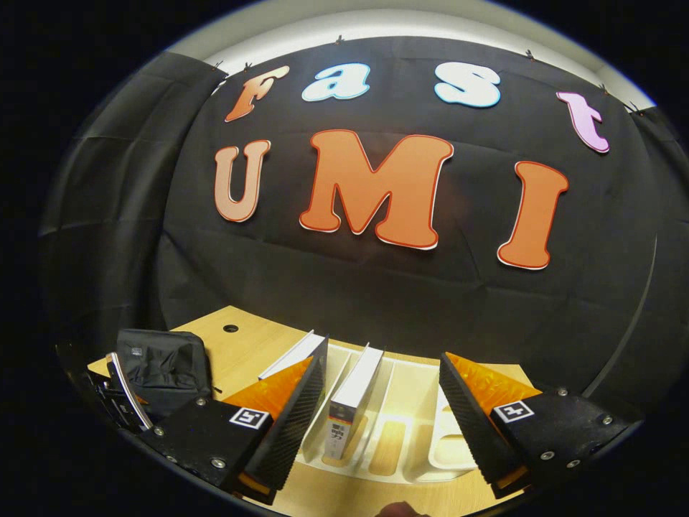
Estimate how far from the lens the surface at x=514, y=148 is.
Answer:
It's about 357 millimeters away.
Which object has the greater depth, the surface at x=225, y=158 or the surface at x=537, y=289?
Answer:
The surface at x=225, y=158 is further.
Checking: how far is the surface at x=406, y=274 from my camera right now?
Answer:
Estimated at 536 millimeters.
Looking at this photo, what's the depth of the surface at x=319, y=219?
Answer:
The surface at x=319, y=219 sits about 575 millimeters away.
